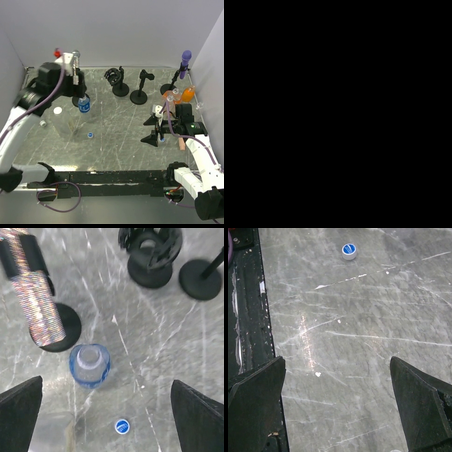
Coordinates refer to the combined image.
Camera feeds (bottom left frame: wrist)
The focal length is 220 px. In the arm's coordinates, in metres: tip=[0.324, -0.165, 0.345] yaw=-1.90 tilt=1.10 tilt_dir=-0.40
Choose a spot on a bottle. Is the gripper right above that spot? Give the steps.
Bottle: pixel (89, 366)
Spot straight below the gripper: (93, 397)
Offset right in the picture: about -0.012 m
Offset up in the picture: about 0.034 m
Picture right, in the arm's axes = (cos(yaw), sin(yaw)) = (cos(-1.90), sin(-1.90)) = (-0.323, -0.946)
Picture up, in the arm's axes = (-sin(yaw), cos(yaw)) = (0.946, -0.323)
Move = offset right * picture right + offset up * picture up = -0.012 * (-0.323, -0.946) + 0.034 * (0.946, -0.323) = (0.036, 0.000) m
Target = tip + move = (0.324, -0.165) + (0.036, 0.000) = (0.360, -0.165) m
Length of the move = sqrt(0.036^2 + 0.000^2) = 0.036 m
Lined up (within 0.02 m)? 0.036 >= 0.02, so no
